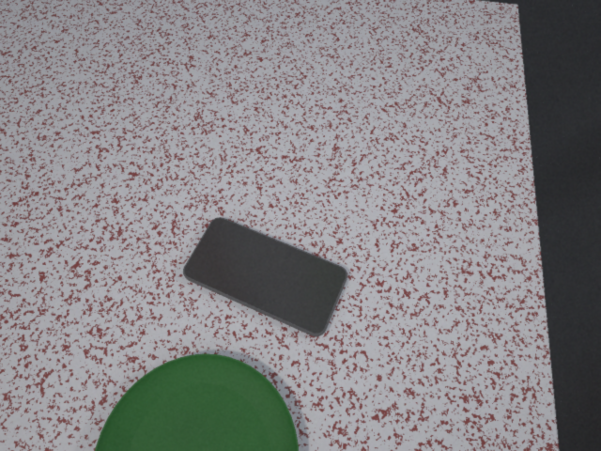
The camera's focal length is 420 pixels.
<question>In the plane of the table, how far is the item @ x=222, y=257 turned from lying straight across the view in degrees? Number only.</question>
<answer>24</answer>
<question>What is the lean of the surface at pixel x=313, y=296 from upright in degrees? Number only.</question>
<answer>90</answer>
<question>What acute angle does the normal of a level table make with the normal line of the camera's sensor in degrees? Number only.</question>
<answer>26</answer>
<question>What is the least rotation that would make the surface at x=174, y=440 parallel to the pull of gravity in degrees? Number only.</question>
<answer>90</answer>
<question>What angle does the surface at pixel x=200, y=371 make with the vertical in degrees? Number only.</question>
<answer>68</answer>
